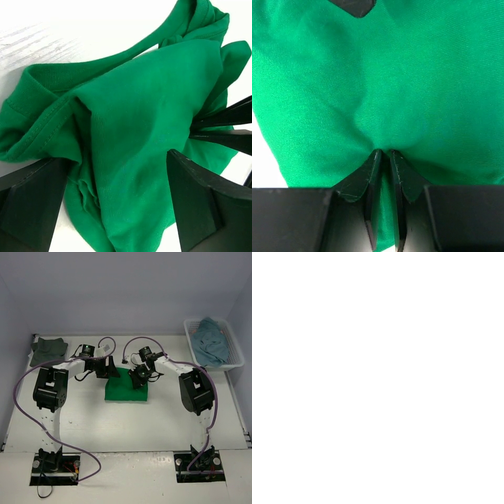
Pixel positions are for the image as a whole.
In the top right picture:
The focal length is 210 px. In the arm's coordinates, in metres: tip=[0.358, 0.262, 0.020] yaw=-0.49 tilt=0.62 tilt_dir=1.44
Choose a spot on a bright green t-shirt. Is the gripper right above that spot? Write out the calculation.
Bright green t-shirt: at (429, 79)
Spot straight below the gripper: (385, 154)
Error right in the image ≈ 0.029 m
Error up in the image ≈ 0.053 m
Image right, in the arm's axes = (cos(yaw), sin(yaw)) = (cos(-0.49), sin(-0.49)) = (0.882, -0.471)
Image up, in the arm's axes = (-sin(yaw), cos(yaw)) = (0.471, 0.882)
Move = error right × image right + error up × image up = 0.029 × (0.882, -0.471) + 0.053 × (0.471, 0.882) = (0.051, 0.033) m
New position = tip + move = (0.358, 0.262) + (0.051, 0.033) = (0.409, 0.295) m
Length of the move = √(0.051² + 0.033²) = 0.061 m
Lined up (within 0.02 m)? 0.061 ≥ 0.02, so no
